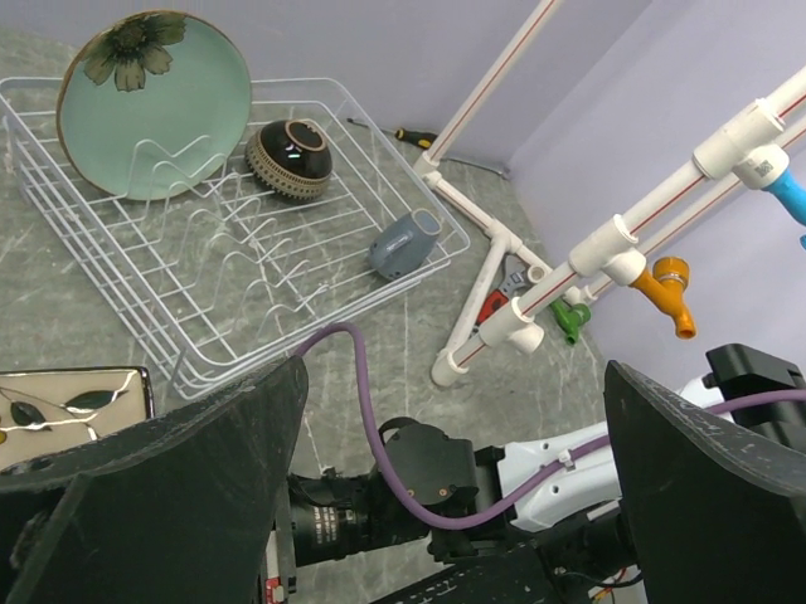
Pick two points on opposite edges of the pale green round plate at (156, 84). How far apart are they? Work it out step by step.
Real size ≈ 19.4 cm
Opposite edges: (66, 156), (239, 54)
Apparent size = √((239 - 66)² + (156 - 54)²) = 201 px
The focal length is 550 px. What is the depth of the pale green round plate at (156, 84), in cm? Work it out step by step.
Depth = focal length · real size / apparent size = 550 · 19.4 / 201 = 53.1 cm
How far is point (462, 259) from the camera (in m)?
0.90
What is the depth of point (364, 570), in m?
0.51
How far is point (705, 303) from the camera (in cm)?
89.0
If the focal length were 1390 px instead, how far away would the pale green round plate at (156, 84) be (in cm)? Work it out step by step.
Depth = focal length · real size / apparent size = 1390 · 19.4 / 201 = 134.2 cm
